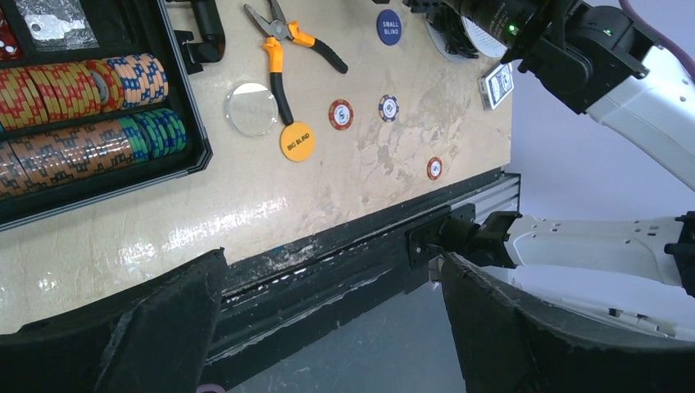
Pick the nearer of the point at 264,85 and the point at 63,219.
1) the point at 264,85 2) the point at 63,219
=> 2) the point at 63,219
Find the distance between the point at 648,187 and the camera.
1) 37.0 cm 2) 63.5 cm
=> 2) 63.5 cm
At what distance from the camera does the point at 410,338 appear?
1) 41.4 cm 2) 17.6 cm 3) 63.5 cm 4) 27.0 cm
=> 3) 63.5 cm
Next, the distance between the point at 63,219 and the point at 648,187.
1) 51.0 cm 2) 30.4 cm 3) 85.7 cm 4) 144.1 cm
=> 3) 85.7 cm
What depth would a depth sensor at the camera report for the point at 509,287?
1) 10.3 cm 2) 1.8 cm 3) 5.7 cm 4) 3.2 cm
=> 1) 10.3 cm
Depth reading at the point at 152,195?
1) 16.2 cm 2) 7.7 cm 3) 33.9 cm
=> 3) 33.9 cm
